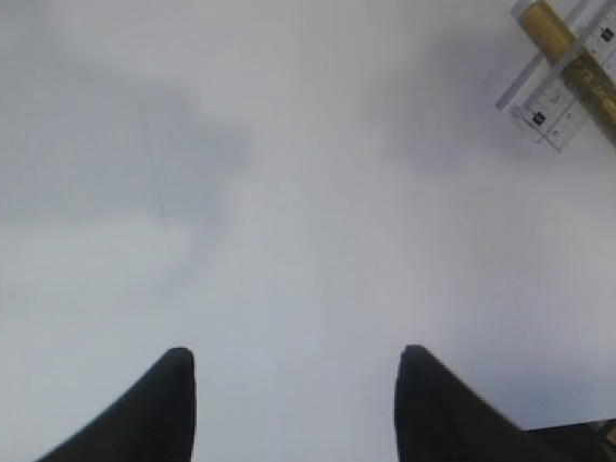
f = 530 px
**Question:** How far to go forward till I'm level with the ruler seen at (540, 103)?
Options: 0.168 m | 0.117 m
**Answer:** 0.168 m

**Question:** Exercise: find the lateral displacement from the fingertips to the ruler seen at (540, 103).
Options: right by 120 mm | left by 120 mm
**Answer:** right by 120 mm

